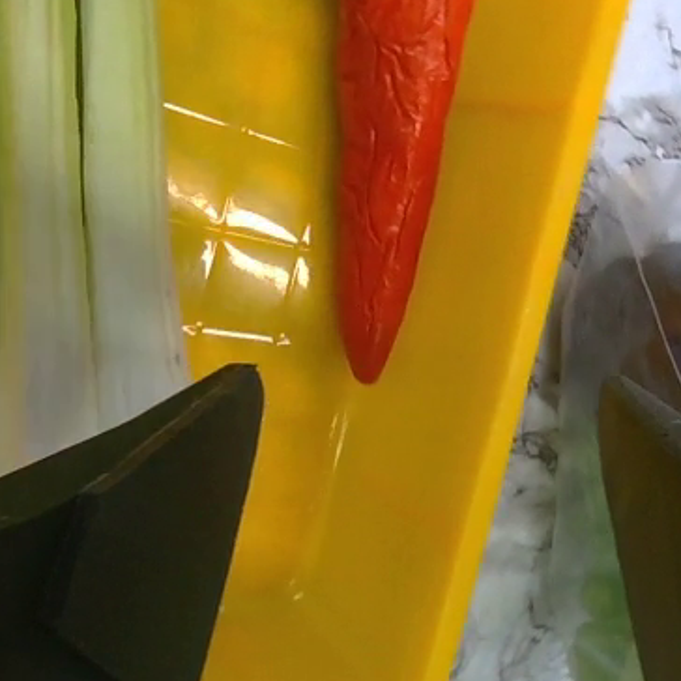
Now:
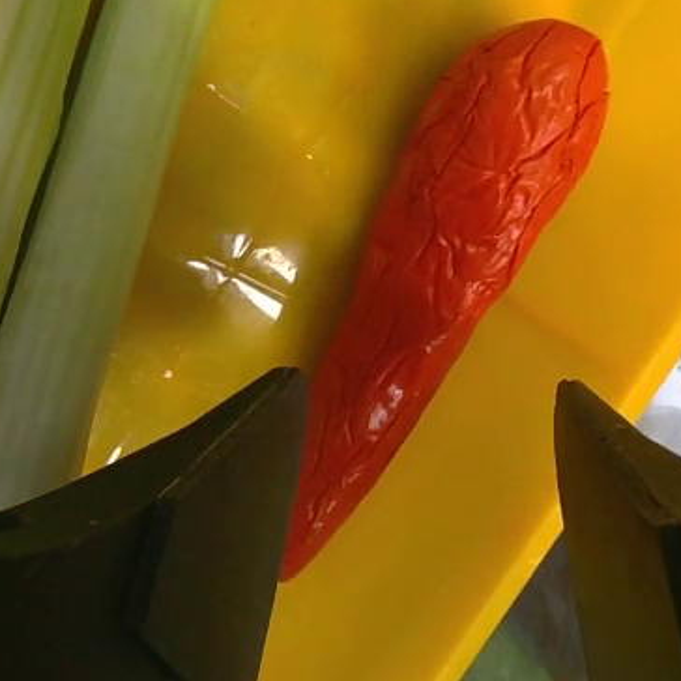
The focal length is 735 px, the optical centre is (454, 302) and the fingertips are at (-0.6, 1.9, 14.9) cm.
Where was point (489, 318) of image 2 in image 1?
[454, 115]
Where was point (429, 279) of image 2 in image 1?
[388, 86]
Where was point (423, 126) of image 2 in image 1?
out of view
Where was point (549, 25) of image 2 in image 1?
out of view
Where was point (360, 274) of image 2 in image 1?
[339, 107]
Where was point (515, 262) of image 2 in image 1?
[451, 55]
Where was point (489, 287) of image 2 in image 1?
[437, 78]
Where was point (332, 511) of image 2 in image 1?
[386, 308]
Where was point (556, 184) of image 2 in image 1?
out of view
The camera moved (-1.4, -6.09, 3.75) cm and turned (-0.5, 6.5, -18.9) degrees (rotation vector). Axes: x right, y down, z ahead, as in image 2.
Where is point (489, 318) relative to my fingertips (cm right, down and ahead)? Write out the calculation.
Same point in image 1: (454, 115)
Lens distortion: small
With the camera's turn undone = (454, 115) rotated by (0.5, -6.5, 18.9) degrees = (434, 104)
Disparity in y = 104 - 318 = -214 px
Pixels from centre = 104 - 302 = -198 px
Depth = (focal length * move down - pixels from centre * move ahead) / disparity = (735 * (-6.09) - (-198) * 3.75) / (-214) = (-4476.15 - (-742.5)) / (-214) = -3733.65 / (-214) = 17.4 cm
Right of the camera = (x - centre x) * depth / focal length = (489 - 454) * 17.4 / 735 = 0.8 cm
Down from the camera = (y - centre y) * depth / focal length = (318 - 302) * 17.4 / 735 = 0.4 cm
Offset = (right, down, depth) - fingertips = (0.8, 0.4, 17.4) - (-0.6, 1.9, 14.9) = (1.4, -1.5, 2.5) cm
Between the fingers? no
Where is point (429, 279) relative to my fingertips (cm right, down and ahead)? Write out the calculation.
Same point in image 1: (388, 86)
Lens distortion: small
With the camera's turn undone = (388, 86) rotated by (0.5, -6.5, 18.9) degrees = (380, 53)
Disparity in y = 53 - 279 = -226 px
Pixels from centre = 53 - 302 = -249 px
Depth = (focal length * move down - pixels from centre * move ahead) / disparity = (735 * (-6.09) - (-249) * 3.75) / (-226) = (-4476.15 - (-933.75)) / (-226) = -3542.4 / (-226) = 15.7 cm
Right of the camera = (x - centre x) * depth / focal length = (429 - 454) * 15.7 / 735 = -0.5 cm
Down from the camera = (y - centre y) * depth / focal length = (279 - 302) * 15.7 / 735 = -0.5 cm
Offset = (right, down, depth) - fingertips = (-0.5, -0.5, 15.7) - (-0.6, 1.9, 14.9) = (0.1, -2.4, 0.8) cm
Between the fingers? no
